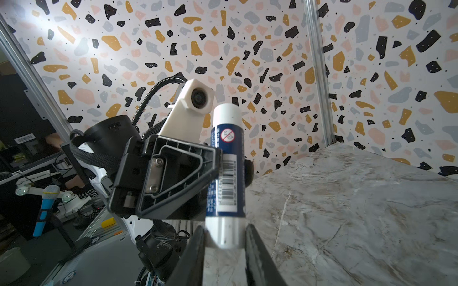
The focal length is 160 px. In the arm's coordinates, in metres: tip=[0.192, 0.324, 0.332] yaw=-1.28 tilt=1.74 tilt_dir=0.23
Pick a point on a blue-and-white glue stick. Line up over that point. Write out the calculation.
Blue-and-white glue stick: pixel (225, 218)
Going straight down, the gripper lands at: (223, 233)
Error right in the picture ~ 0.005 m
Error up in the picture ~ -0.002 m
Picture right, in the arm's axes = (cos(yaw), sin(yaw)) = (cos(-1.28), sin(-1.28)) = (0.287, -0.958)
Picture up, in the arm's axes = (-sin(yaw), cos(yaw)) = (0.958, 0.287)
Move = error right * picture right + error up * picture up = 0.005 * (0.287, -0.958) + (-0.002) * (0.958, 0.287) = (0.000, -0.005) m
Target = tip + move = (0.192, 0.324) + (0.000, -0.005) = (0.192, 0.319) m
Distance to move = sqrt(0.000**2 + (-0.005)**2) = 0.005 m
Lined up to begin with (within 0.02 m)? 0.005 < 0.02, so yes
